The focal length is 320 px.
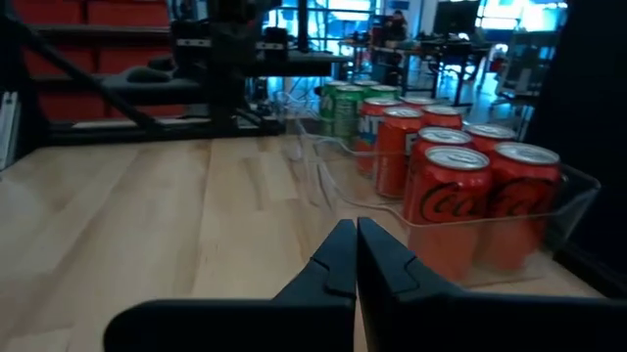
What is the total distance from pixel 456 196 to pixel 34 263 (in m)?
0.425

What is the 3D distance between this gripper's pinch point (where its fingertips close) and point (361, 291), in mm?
25

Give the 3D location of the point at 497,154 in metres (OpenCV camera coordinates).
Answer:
(0.173, -0.023, 0.305)

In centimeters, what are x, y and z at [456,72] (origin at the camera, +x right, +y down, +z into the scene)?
(208.3, -159.9, 476.1)

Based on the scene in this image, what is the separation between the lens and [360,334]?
10.24 inches

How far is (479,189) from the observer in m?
0.273

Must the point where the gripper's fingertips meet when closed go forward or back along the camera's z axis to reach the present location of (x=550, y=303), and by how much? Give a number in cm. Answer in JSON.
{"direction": "back", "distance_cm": 7.4}

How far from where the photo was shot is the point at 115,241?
36.6 cm

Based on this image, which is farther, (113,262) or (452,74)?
(452,74)

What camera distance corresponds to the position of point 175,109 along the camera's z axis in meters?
1.023

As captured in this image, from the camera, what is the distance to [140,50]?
2651mm

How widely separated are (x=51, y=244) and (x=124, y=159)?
0.873 feet

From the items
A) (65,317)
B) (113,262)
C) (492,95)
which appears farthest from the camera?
(492,95)

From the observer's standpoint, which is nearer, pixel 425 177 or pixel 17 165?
pixel 425 177

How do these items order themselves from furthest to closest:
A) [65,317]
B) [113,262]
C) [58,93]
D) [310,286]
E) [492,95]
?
[492,95], [58,93], [113,262], [65,317], [310,286]

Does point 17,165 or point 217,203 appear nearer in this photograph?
point 217,203

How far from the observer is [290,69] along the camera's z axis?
41.72 inches

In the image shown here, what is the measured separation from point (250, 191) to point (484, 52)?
5065 millimetres

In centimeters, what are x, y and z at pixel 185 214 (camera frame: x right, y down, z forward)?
(-17.6, 4.8, 42.3)

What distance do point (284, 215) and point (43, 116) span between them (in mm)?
570

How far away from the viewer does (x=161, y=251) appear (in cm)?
35.2

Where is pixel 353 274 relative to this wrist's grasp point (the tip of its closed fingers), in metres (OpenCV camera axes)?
(-0.003, 0.002, -0.041)

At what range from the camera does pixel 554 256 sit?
1.166ft

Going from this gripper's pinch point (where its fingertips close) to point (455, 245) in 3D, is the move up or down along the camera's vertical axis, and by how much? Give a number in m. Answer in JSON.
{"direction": "down", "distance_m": 0.044}

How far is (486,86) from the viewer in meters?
4.707

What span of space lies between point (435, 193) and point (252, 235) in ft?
0.714

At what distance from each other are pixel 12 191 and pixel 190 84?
1.965ft
